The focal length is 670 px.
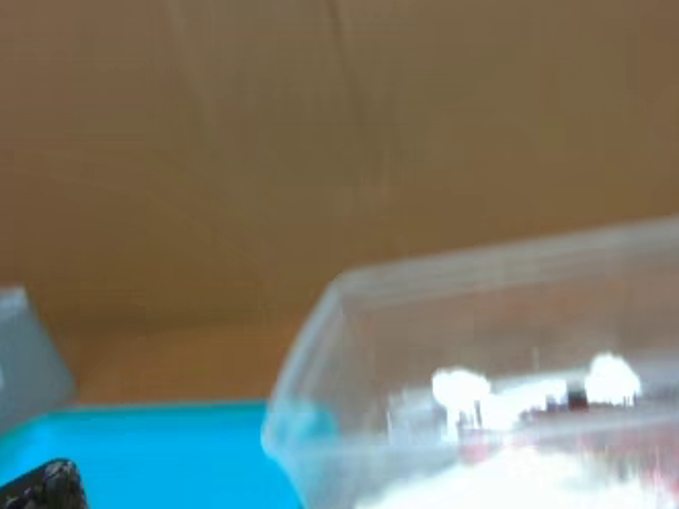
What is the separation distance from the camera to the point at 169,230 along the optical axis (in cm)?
70.4

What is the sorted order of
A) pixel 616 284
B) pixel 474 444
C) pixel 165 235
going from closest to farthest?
pixel 474 444
pixel 616 284
pixel 165 235

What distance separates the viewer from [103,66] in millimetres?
647

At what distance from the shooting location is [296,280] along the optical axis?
68.9 cm

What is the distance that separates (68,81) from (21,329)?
23.9 cm

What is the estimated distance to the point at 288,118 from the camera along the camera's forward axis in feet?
2.024

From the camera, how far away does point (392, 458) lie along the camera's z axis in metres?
0.276

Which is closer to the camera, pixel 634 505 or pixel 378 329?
pixel 634 505

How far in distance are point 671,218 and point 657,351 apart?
185mm

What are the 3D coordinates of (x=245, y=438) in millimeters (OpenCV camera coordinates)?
(-68, 135, 498)

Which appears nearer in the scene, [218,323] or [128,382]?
[128,382]

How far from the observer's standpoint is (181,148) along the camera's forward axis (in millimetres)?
660

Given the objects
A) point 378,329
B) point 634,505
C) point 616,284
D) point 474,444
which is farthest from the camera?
point 378,329

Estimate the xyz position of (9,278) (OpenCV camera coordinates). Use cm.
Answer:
(-37.3, 2.7, 79.4)

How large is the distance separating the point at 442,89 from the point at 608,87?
138mm

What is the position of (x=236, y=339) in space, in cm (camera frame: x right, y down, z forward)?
(-9.9, 8.4, 67.3)

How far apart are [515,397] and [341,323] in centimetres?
12.8

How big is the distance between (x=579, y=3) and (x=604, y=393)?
0.307m

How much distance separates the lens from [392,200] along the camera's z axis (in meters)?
0.623

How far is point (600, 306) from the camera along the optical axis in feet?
1.380

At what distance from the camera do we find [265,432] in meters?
0.305

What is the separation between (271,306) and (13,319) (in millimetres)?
237

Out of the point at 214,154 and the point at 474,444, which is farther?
the point at 214,154
